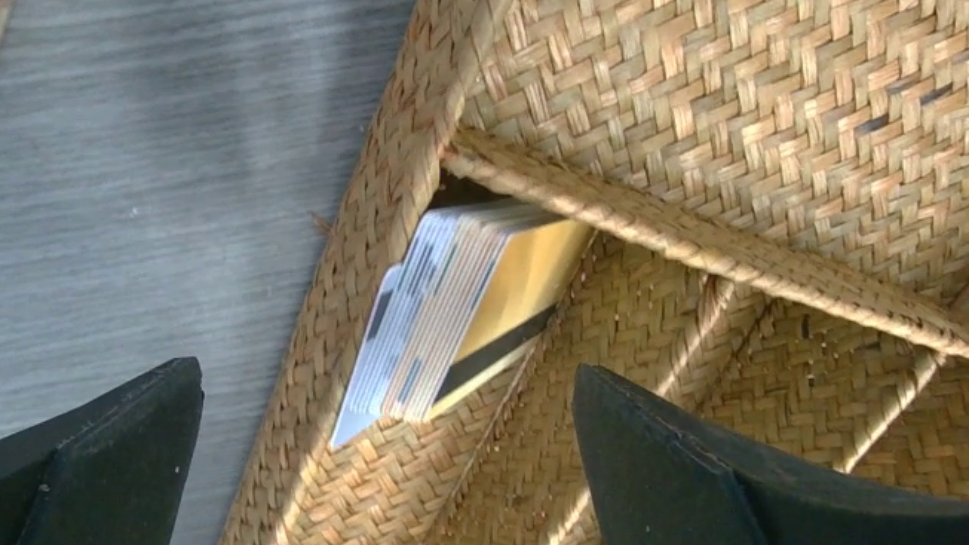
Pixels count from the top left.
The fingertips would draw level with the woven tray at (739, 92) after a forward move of 9.4 centimetres.
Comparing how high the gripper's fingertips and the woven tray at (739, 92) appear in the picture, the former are lower.
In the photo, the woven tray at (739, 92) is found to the right of the gripper.
